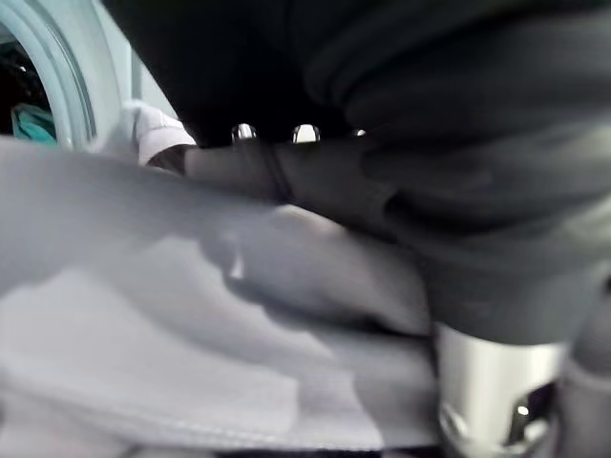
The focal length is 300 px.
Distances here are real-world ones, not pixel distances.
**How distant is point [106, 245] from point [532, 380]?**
Around 10.9 cm.

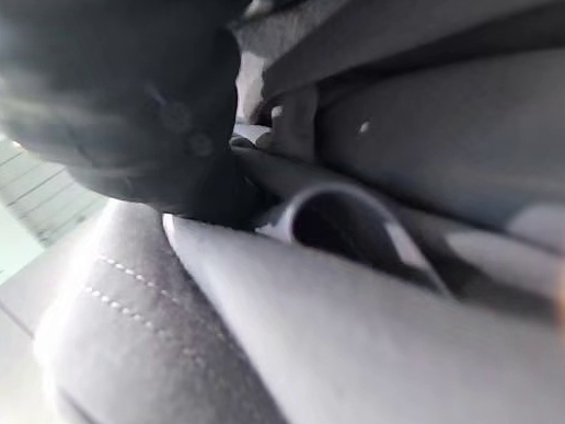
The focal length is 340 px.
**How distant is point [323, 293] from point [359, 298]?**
Around 0.7 cm.

